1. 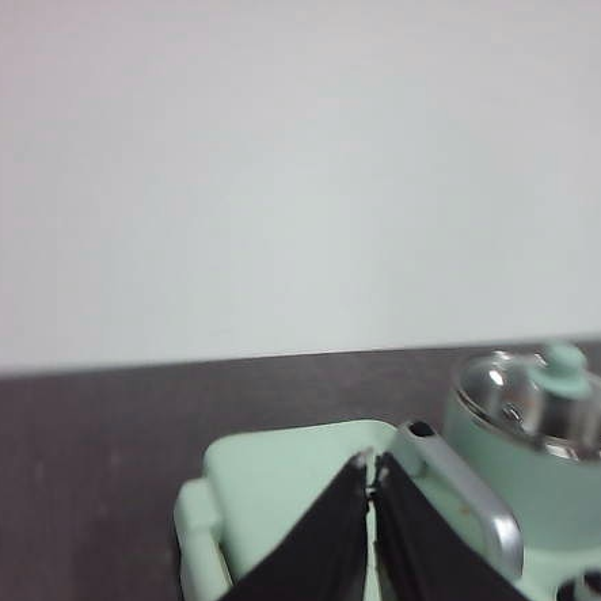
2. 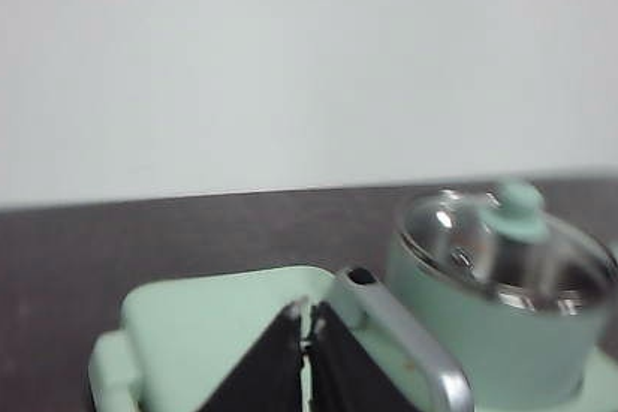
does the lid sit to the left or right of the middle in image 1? right
